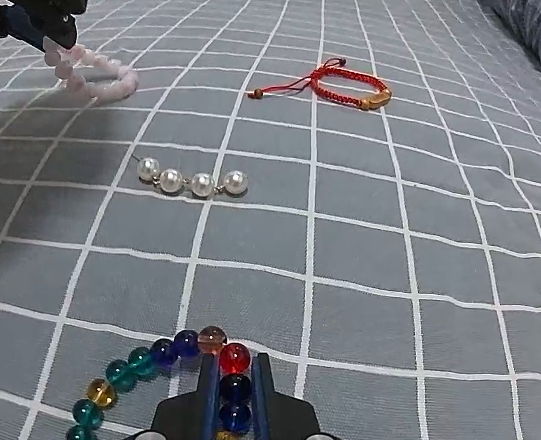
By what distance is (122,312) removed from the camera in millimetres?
145

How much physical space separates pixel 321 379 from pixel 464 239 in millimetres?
115

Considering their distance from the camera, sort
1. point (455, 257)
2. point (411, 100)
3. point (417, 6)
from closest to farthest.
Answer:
point (455, 257) < point (411, 100) < point (417, 6)

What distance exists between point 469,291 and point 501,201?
0.08 metres

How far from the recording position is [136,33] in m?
0.35

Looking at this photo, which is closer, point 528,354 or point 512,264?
point 528,354

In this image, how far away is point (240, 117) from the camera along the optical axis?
244 mm

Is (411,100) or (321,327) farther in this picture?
(411,100)

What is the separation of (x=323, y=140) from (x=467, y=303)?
12.4cm

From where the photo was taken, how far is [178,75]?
0.922 ft

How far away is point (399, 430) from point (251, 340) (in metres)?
0.07

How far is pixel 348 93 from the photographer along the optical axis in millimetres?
288

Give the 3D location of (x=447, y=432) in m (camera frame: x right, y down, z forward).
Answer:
(0.071, 0.079, 0.127)

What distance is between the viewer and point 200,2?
1.495 ft

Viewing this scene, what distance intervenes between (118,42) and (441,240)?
32.4cm

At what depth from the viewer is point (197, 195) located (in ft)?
0.63

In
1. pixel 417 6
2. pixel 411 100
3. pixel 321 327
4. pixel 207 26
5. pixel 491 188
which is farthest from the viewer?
pixel 417 6

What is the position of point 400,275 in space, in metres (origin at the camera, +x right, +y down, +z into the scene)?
(0.060, 0.024, 0.175)

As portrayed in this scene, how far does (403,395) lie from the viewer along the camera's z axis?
0.14 m

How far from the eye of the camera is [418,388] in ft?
0.46

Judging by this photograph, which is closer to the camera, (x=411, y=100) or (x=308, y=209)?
(x=308, y=209)

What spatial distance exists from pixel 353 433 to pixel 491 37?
702 mm

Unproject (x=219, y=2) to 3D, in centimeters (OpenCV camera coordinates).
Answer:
(-6.1, -28.8, 46.4)
